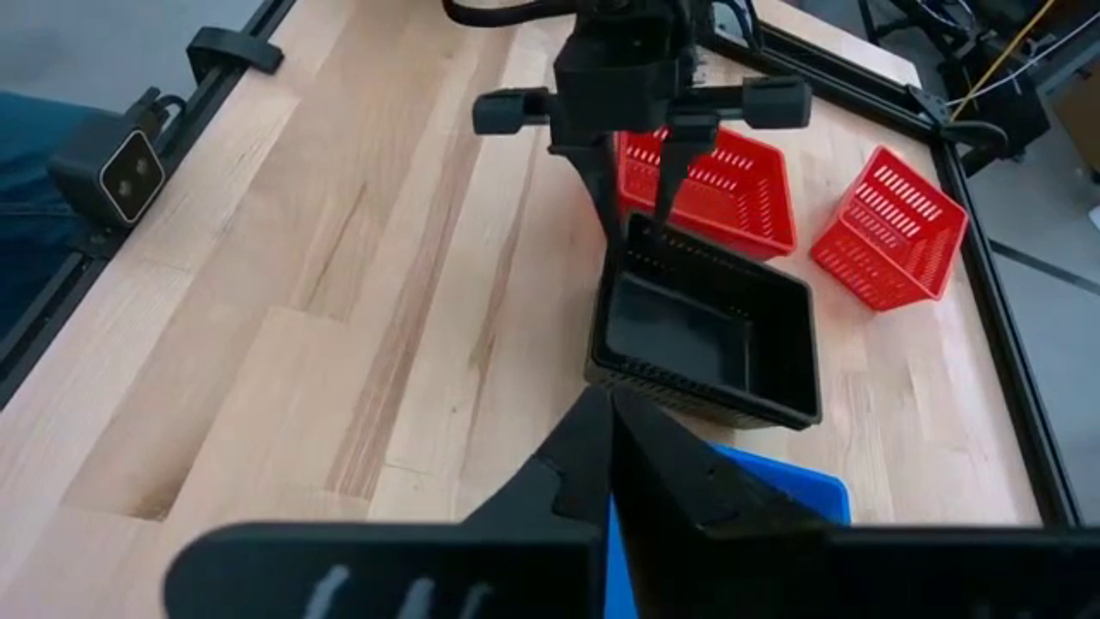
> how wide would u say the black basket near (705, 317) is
0.156 m
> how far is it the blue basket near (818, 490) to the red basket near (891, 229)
0.368 m
